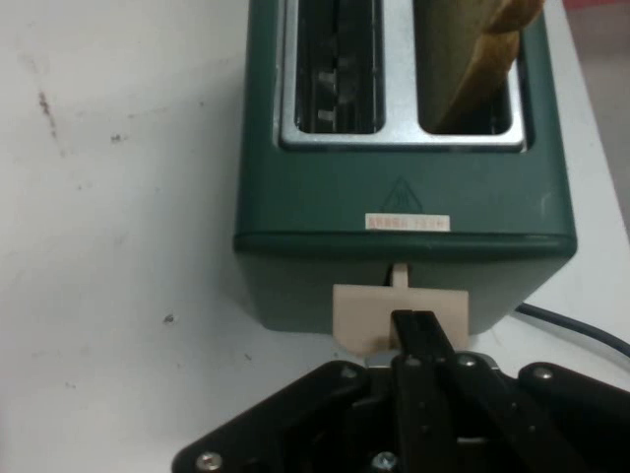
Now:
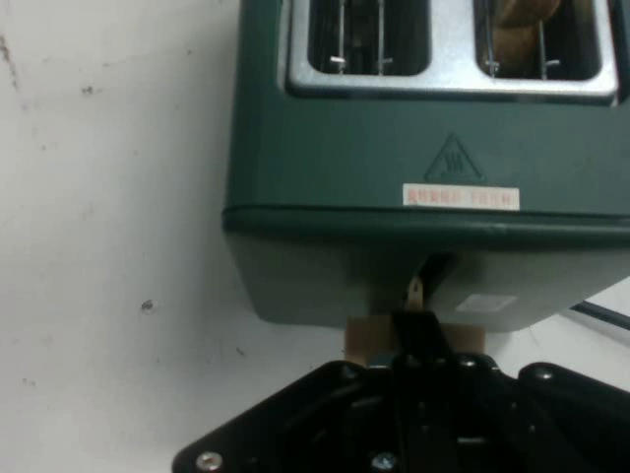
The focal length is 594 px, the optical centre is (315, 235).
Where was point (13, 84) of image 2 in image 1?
[52, 134]
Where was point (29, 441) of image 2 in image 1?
[69, 435]
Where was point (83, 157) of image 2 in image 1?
[112, 194]
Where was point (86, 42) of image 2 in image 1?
[114, 98]
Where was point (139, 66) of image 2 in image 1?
[159, 117]
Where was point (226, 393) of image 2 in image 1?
[236, 392]
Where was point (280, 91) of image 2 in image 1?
[274, 146]
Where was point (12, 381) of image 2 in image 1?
[55, 385]
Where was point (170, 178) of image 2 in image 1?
[186, 211]
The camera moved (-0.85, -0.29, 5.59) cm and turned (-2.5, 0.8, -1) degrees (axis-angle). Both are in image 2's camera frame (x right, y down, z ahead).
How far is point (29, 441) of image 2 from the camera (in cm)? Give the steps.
In image 1: (69, 435)
Lens distortion: small
With the camera's turn undone = (69, 435) rotated by (2.5, -0.8, 1) degrees = (59, 403)
Disparity in y = 403 - 441 = -38 px
Pixels from centre = 403 - 235 = 168 px
Depth = (focal length × move down - pixels from centre × move ahead) / disparity = (594 × (-0.29) - 168 × 5.59) / (-38) = (-172.26 - 939.12) / (-38) = -1111.38 / (-38) = 29.2 cm
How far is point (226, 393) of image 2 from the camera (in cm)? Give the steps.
In image 1: (236, 392)
Lens distortion: small
With the camera's turn undone = (236, 392) rotated by (2.5, -0.8, 1) degrees = (226, 363)
Disparity in y = 363 - 393 = -30 px
Pixels from centre = 363 - 235 = 128 px
Depth = (focal length × move down - pixels from centre × move ahead) / disparity = (594 × (-0.29) - 128 × 5.59) / (-30) = (-172.26 - 715.52) / (-30) = -887.78 / (-30) = 29.6 cm
